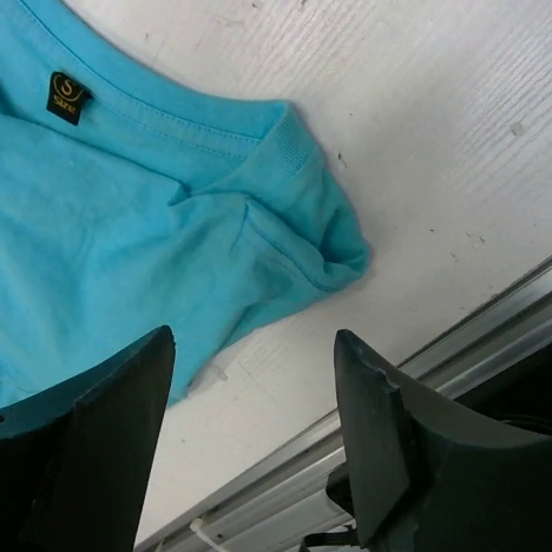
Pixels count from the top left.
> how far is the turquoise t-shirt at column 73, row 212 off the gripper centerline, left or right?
3.5 in to the left.
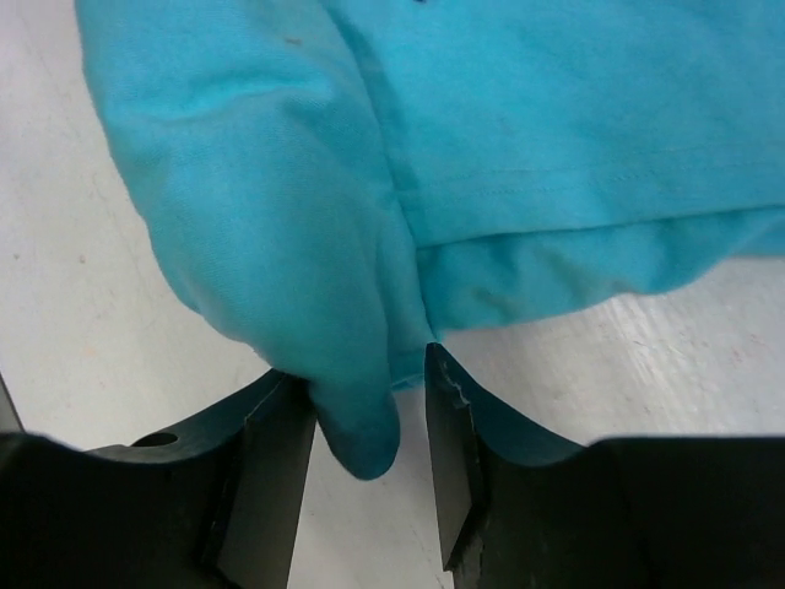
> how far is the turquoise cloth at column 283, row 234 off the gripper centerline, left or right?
0.7 in to the left.
